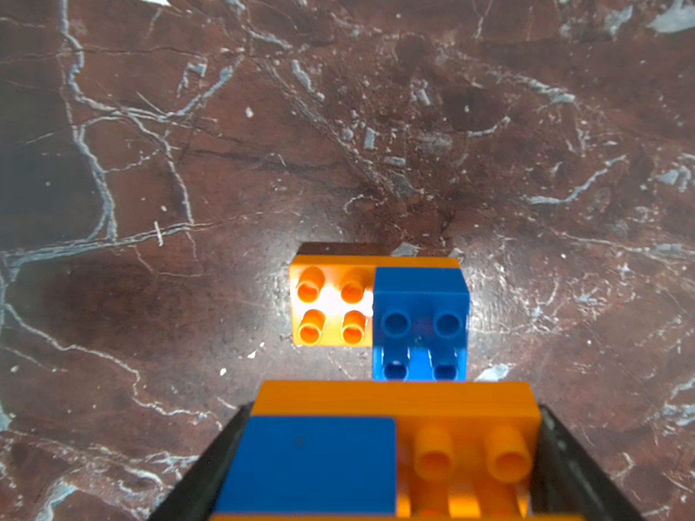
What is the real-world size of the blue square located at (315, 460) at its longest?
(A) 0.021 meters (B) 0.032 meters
(B)
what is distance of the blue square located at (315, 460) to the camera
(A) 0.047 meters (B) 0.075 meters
(B)
